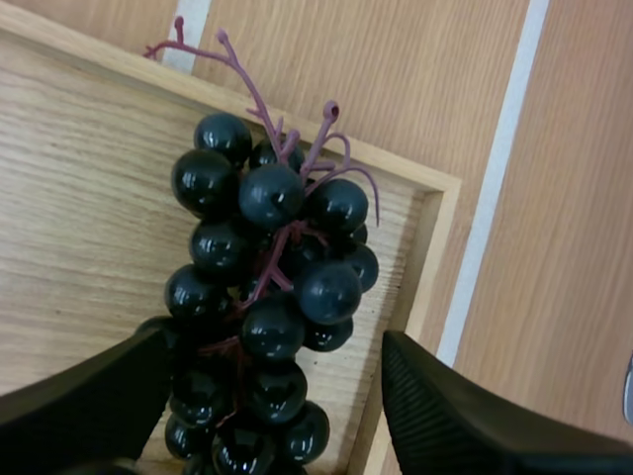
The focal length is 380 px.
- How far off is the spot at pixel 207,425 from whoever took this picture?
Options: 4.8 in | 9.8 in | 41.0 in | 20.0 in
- 4.8 in
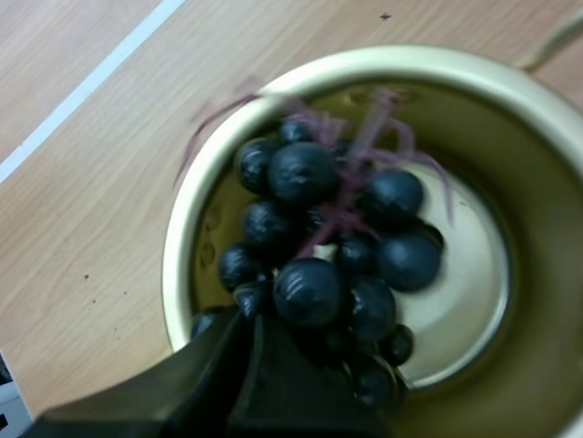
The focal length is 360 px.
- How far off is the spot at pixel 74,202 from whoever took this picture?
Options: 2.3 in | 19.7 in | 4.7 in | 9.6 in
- 9.6 in
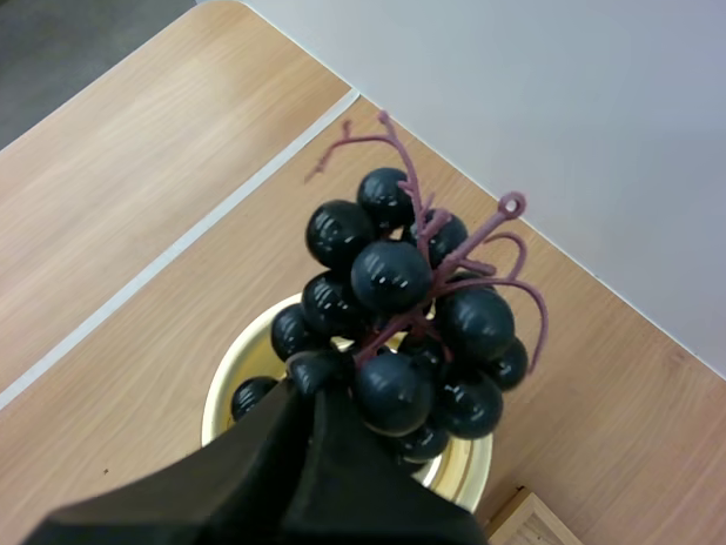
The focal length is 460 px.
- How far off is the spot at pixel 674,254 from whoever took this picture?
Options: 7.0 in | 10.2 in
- 10.2 in
